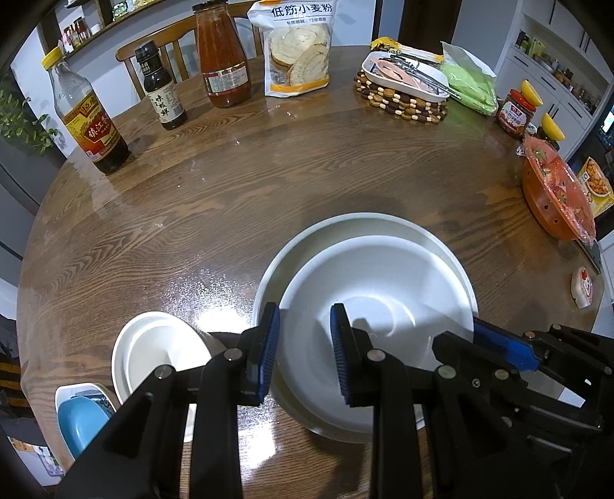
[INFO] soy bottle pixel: (161, 92)
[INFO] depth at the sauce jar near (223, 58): 0.22 m.
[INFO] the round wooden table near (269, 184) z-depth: 0.23 m.
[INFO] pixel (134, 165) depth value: 0.26 m.
